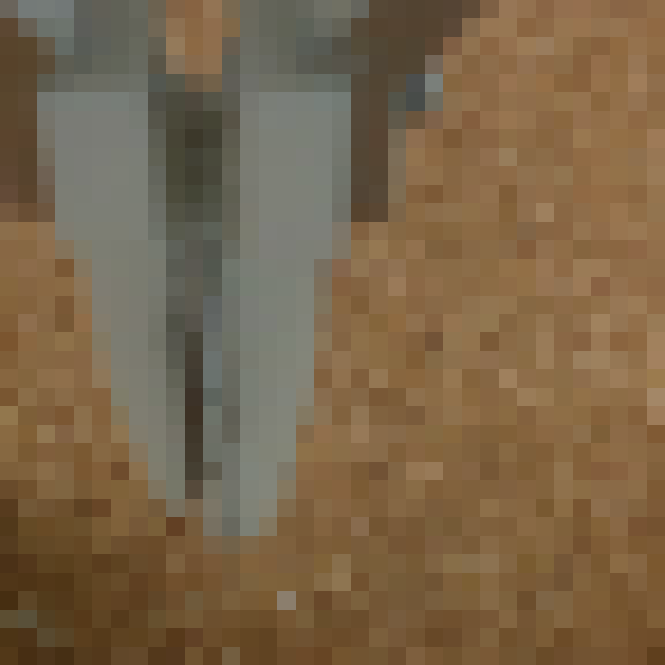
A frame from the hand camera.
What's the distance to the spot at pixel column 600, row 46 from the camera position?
~12.0 inches.

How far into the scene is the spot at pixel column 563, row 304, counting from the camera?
~10.6 inches.

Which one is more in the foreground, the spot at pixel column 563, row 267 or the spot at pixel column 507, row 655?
The spot at pixel column 507, row 655.

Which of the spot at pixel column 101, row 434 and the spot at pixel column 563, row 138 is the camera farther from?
The spot at pixel column 563, row 138.

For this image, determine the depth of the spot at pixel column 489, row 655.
~9.1 inches.

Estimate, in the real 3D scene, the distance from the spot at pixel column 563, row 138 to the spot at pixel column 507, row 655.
~3.6 inches.

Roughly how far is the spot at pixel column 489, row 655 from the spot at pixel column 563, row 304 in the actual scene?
~2.3 inches.

